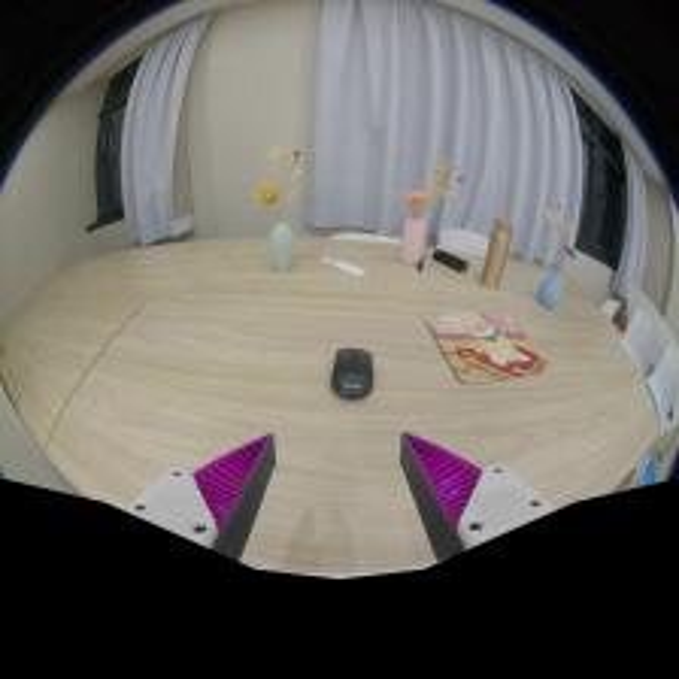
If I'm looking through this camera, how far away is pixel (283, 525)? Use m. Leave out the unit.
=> 0.22
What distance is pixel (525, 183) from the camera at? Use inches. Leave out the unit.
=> 38
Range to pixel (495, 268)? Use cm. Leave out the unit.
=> 66
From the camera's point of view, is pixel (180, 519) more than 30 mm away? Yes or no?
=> Yes.
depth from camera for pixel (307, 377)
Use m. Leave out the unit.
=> 0.40
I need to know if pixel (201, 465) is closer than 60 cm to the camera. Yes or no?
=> Yes.
